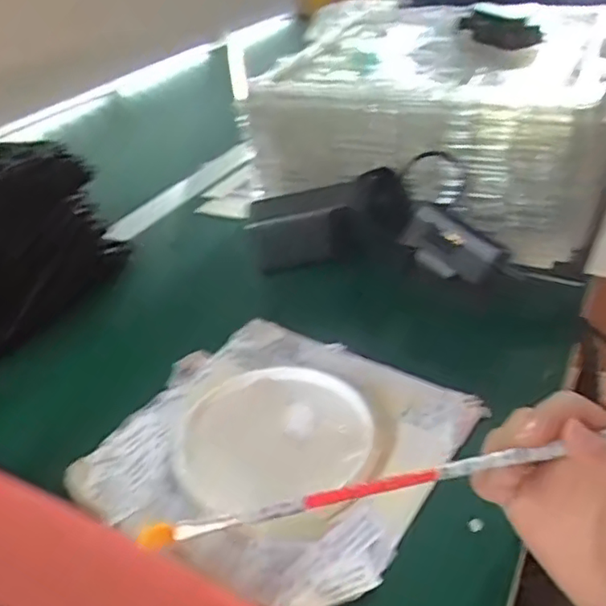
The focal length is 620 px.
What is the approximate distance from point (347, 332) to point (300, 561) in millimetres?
288

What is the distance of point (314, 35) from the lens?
1391 mm

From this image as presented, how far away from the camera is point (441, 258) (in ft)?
1.612

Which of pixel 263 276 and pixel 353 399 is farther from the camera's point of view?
pixel 263 276

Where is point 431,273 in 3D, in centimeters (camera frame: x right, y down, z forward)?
(10.6, -2.4, 50.6)

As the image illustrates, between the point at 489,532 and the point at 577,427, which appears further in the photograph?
the point at 489,532

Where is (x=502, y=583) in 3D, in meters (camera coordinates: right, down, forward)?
(0.103, 0.145, 0.320)

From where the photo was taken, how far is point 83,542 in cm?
33.8

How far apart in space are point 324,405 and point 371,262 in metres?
0.162

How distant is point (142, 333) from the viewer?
63.2 cm

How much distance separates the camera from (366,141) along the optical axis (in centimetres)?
55.9

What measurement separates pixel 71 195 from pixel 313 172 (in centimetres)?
23.4

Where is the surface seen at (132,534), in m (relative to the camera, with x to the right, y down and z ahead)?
(-0.098, 0.132, 0.358)

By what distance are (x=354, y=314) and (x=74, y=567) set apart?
32.6 centimetres

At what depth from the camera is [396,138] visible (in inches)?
21.50

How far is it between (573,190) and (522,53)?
206 mm

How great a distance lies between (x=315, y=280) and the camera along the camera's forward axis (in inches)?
22.27

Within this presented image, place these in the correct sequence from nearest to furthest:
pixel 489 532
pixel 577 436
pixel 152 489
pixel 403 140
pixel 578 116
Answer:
pixel 577 436
pixel 489 532
pixel 152 489
pixel 578 116
pixel 403 140

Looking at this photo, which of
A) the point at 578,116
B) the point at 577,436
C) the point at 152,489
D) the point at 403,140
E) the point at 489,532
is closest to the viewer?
the point at 577,436

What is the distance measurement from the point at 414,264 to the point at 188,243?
24.3 centimetres

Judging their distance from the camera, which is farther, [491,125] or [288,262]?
[288,262]

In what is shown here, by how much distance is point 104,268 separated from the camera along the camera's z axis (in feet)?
2.021

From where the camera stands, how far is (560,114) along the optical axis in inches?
19.17
